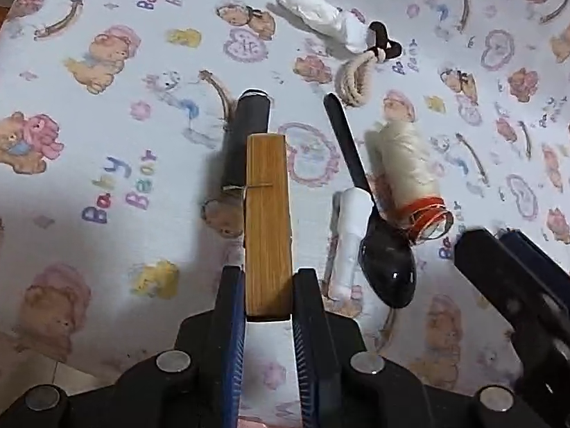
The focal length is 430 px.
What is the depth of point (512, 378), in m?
0.176
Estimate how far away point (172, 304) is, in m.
0.145
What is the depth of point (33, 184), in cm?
14.9
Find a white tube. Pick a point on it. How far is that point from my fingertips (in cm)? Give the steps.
Where the fingertips would meet: pixel (262, 281), depth ≈ 13.1 cm
White tube: pixel (356, 203), depth ≈ 19.0 cm
Ahead = object depth - fingertip depth = 19.0 - 13.1 = 5.9 cm
Right of the fingertips ≈ 4.2 cm
Down from the fingertips ≈ -2.0 cm
Total distance = √(ahead² + right² + down²) = √(5.9² + 4.2² + (-2.0)²) = 7.5 cm
